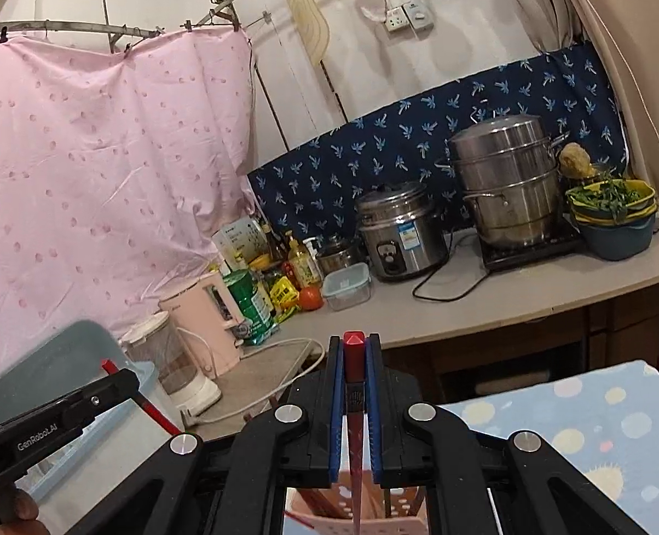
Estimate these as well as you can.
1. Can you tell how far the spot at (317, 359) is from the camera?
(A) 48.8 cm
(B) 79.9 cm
B
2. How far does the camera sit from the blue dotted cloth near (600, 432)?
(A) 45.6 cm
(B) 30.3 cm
B
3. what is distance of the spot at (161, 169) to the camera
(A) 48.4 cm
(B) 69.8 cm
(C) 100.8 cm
C
